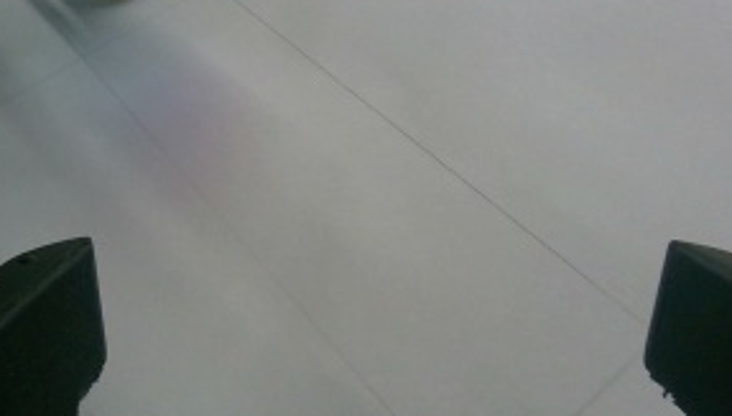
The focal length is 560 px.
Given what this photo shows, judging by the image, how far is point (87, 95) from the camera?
295 mm

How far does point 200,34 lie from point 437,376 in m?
0.23

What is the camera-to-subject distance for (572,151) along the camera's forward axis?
0.849 ft

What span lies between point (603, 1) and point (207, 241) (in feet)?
0.81

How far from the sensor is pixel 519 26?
0.31 meters

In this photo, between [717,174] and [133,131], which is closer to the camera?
[717,174]

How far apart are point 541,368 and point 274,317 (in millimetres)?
103

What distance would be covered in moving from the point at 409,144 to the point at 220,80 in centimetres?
11.0

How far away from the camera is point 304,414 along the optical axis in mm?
199

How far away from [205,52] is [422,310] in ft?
0.63

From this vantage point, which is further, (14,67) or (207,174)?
(14,67)

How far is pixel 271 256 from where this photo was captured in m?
0.23

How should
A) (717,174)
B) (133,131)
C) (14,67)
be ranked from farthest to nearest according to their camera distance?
(14,67) > (133,131) > (717,174)

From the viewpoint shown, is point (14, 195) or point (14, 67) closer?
point (14, 195)

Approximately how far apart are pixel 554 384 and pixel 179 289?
0.496 ft

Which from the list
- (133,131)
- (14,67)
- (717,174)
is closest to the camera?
(717,174)

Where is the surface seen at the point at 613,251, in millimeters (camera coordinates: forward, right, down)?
(230, 99, 18)

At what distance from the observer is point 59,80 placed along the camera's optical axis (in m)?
0.30

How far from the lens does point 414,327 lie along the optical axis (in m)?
0.22

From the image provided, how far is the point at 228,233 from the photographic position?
243 mm

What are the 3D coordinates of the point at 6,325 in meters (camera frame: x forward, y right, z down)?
(0.062, -0.043, 0.014)

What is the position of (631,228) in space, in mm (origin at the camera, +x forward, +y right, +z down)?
(236, 108, 9)

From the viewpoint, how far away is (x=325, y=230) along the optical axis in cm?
24.1
